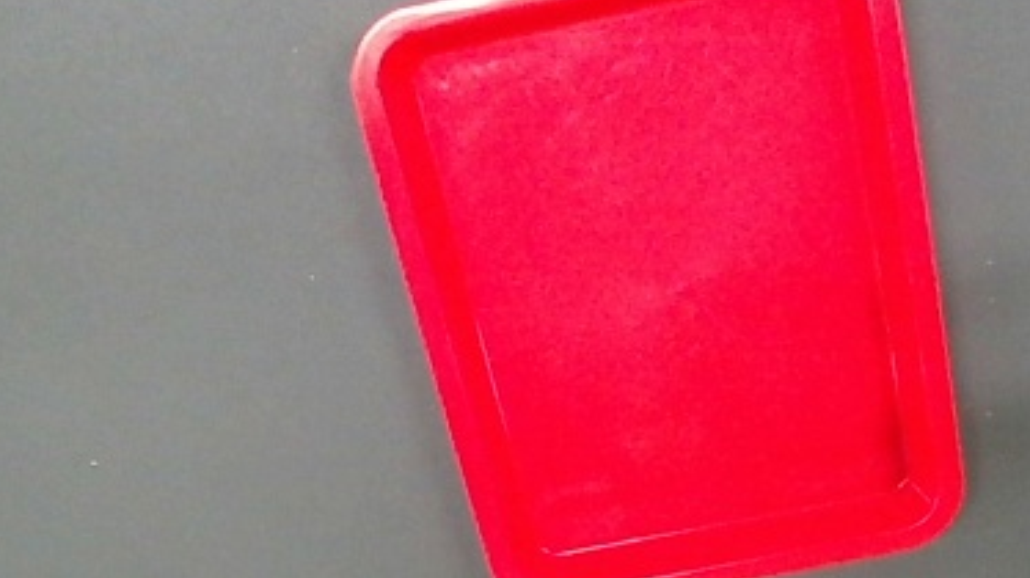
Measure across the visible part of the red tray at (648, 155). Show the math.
Actual size ≈ 26.4 cm
Opposite edges: (422, 328), (925, 216)
Size in the image = sqrt((925 - 422)^2 + (328 - 216)^2) = 515 px
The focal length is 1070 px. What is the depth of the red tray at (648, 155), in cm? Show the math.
Depth = focal length * actual size / size in the image = 1070 * 26.4 / 515 = 54.9 cm
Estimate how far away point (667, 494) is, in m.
0.605
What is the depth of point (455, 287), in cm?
56.4
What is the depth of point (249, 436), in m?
0.593
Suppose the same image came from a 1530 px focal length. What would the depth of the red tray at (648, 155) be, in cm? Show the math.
Depth = focal length * actual size / size in the image = 1530 * 26.4 / 515 = 78.4 cm
